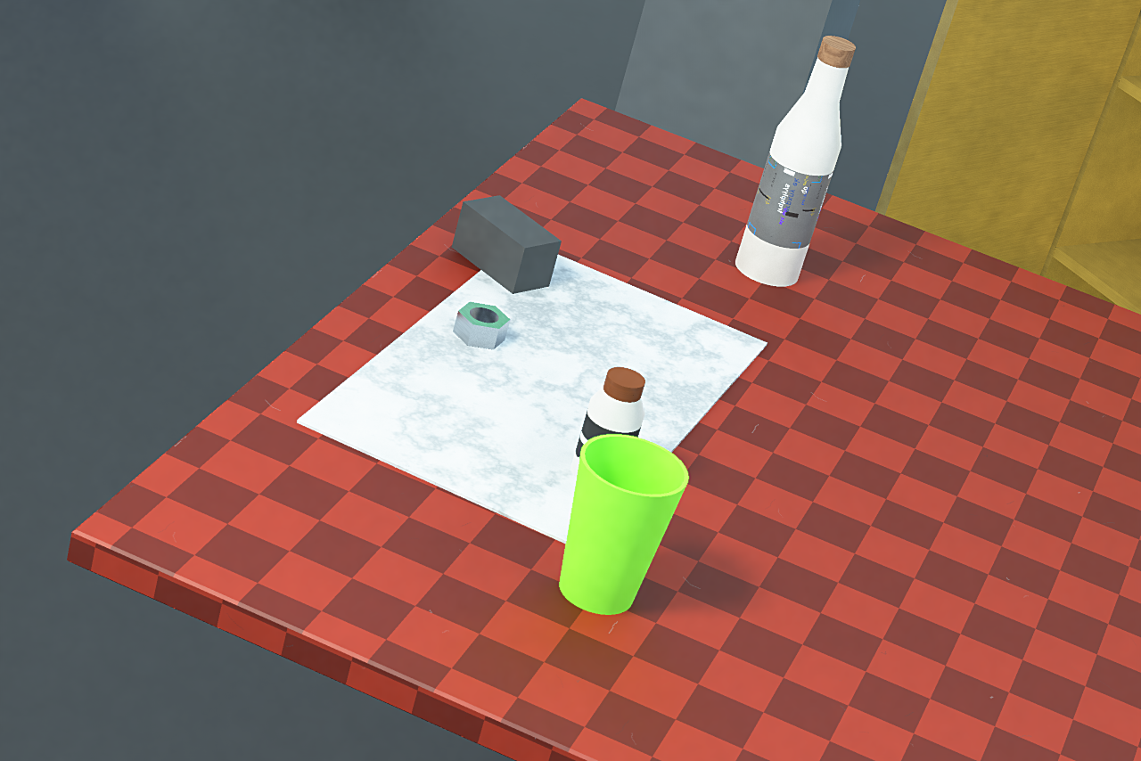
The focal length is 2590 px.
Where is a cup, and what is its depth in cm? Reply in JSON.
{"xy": [618, 519], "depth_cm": 179.1}
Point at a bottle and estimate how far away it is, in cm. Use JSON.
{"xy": [797, 174], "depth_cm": 231.0}
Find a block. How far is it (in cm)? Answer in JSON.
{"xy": [506, 244], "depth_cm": 221.5}
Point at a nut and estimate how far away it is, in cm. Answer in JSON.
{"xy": [481, 325], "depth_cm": 211.6}
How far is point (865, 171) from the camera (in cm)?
429.0
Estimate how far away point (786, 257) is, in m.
2.35
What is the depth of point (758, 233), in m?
2.35
